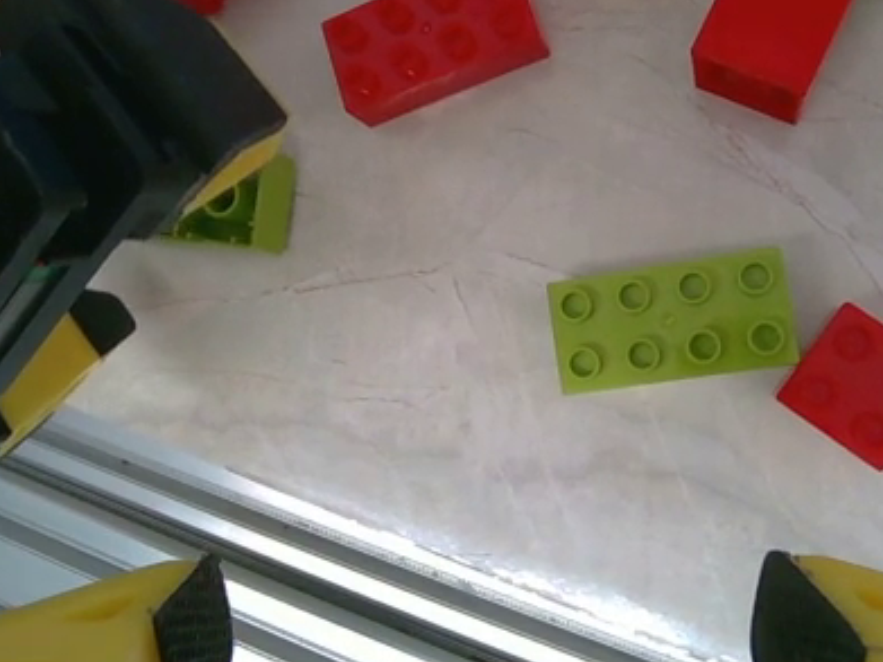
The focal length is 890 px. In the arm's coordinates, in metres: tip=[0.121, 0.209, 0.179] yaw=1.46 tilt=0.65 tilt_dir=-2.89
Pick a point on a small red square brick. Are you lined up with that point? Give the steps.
Small red square brick: pixel (868, 382)
Where the gripper would land if lowered vertically: (640, 472)
Offset right in the picture ≈ 0.061 m
Offset up in the picture ≈ 0.025 m
Picture right, in the arm's axes = (cos(yaw), sin(yaw)) = (cos(1.46), sin(1.46)) = (0.111, 0.994)
Picture up, in the arm's axes = (-sin(yaw), cos(yaw)) = (-0.994, 0.111)
Move = offset right × picture right + offset up × picture up = 0.061 × (0.111, 0.994) + 0.025 × (-0.994, 0.111) = (-0.018, 0.063) m
New position = tip + move = (0.121, 0.209) + (-0.018, 0.063) = (0.103, 0.272) m
Distance to move = √((-0.018)² + 0.063²) = 0.066 m
Lined up (within 0.02 m)? 0.066 ≥ 0.02, so no
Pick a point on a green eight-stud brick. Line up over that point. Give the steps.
Green eight-stud brick: pixel (674, 319)
Where the gripper would land if lowered vertically: (640, 472)
Offset right in the picture ≈ 0.012 m
Offset up in the picture ≈ 0.043 m
Picture right, in the arm's axes = (cos(yaw), sin(yaw)) = (cos(1.46), sin(1.46)) = (0.111, 0.994)
Picture up, in the arm's axes = (-sin(yaw), cos(yaw)) = (-0.994, 0.111)
Move = offset right × picture right + offset up × picture up = 0.012 × (0.111, 0.994) + 0.043 × (-0.994, 0.111) = (-0.041, 0.017) m
New position = tip + move = (0.121, 0.209) + (-0.041, 0.017) = (0.080, 0.226) m
Distance to move = √((-0.041)² + 0.017²) = 0.044 m
Lined up before the move (within 0.02 m)? 0.044 ≥ 0.02, so no
